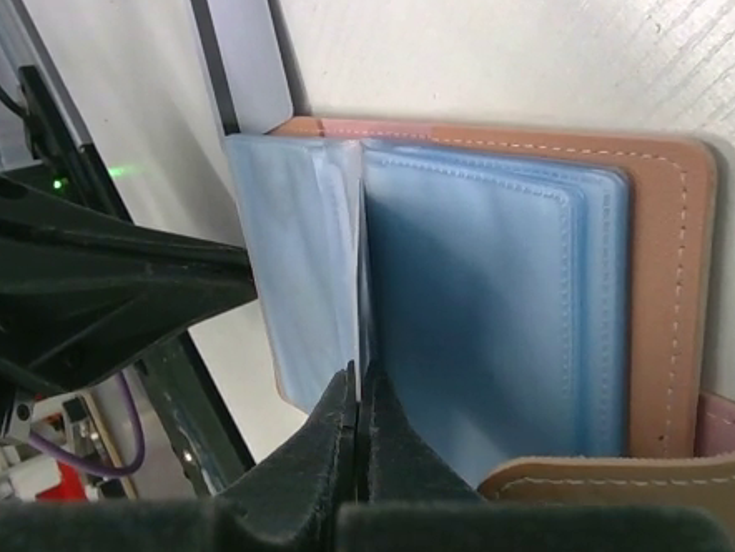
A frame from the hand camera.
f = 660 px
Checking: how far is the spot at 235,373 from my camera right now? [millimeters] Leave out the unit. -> 299
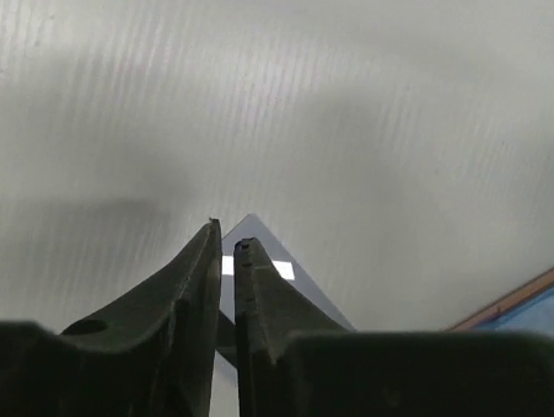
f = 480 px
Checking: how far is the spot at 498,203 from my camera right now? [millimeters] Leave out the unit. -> 238
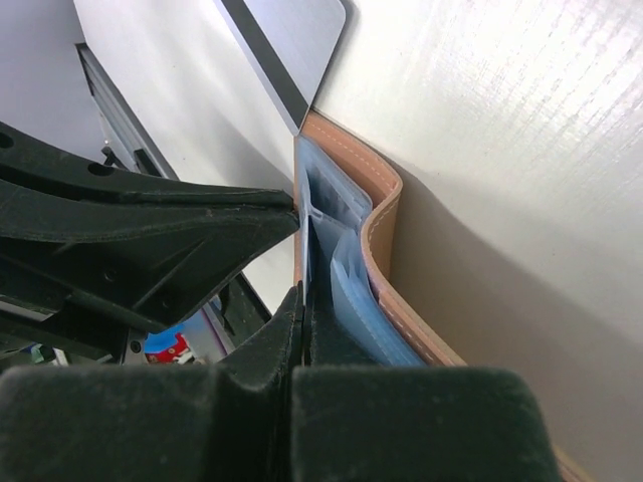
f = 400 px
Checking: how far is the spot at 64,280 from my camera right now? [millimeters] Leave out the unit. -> 146
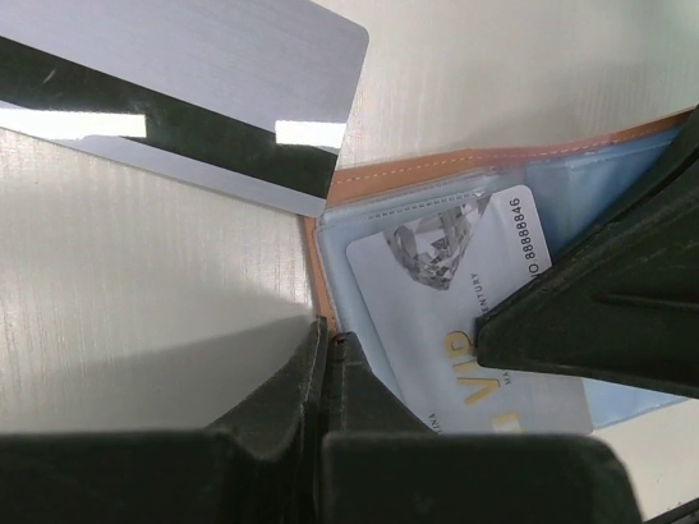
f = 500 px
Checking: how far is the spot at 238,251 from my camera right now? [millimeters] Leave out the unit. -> 136
